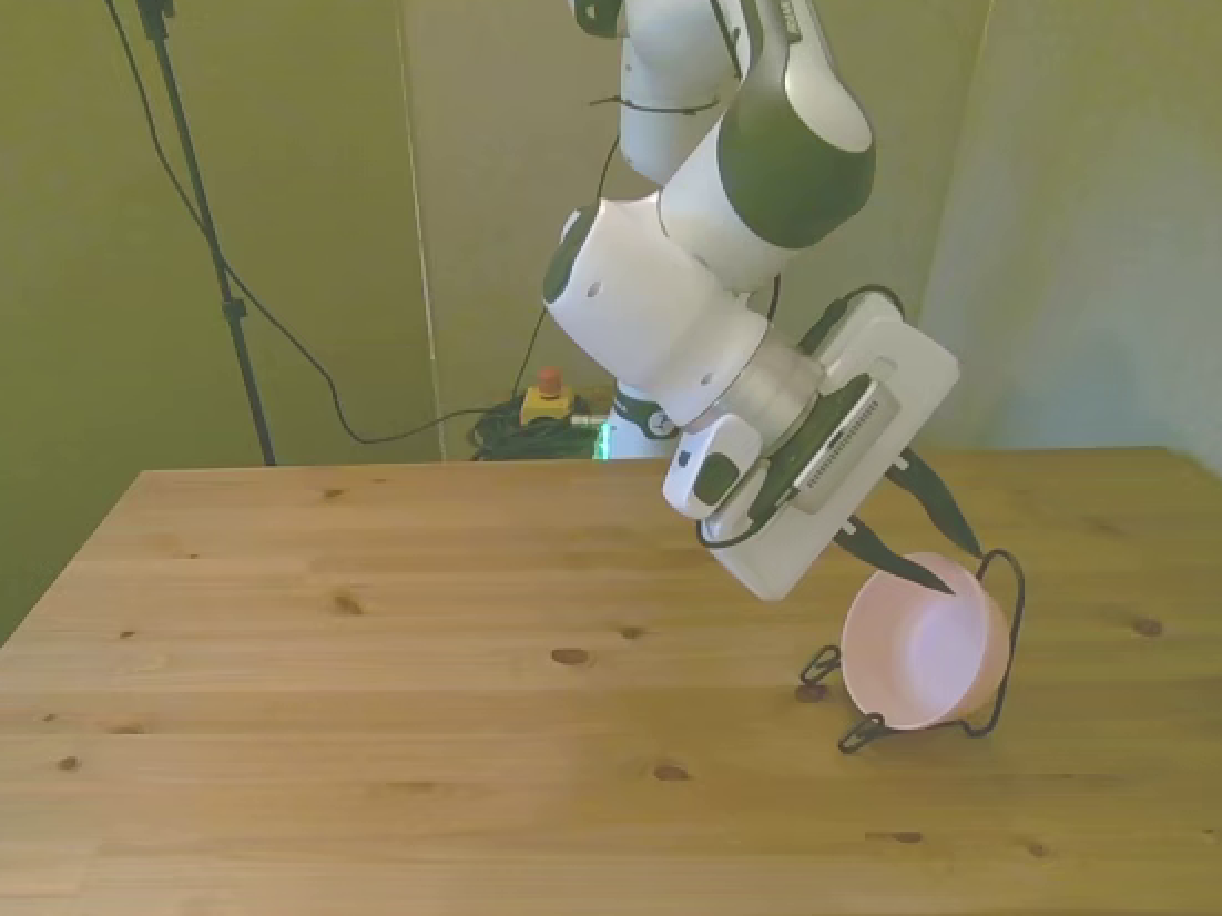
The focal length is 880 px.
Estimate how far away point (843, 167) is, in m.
0.490
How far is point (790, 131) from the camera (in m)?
0.484
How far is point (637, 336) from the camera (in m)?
0.522
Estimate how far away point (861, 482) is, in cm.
56.6
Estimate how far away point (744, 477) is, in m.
0.546
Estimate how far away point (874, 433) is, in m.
0.562
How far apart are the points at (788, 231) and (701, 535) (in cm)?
19.3
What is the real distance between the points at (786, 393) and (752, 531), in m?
0.093
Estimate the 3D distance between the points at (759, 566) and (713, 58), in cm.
38.3
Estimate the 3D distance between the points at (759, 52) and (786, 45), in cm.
1.6
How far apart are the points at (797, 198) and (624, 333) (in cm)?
12.1
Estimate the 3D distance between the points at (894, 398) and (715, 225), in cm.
15.9
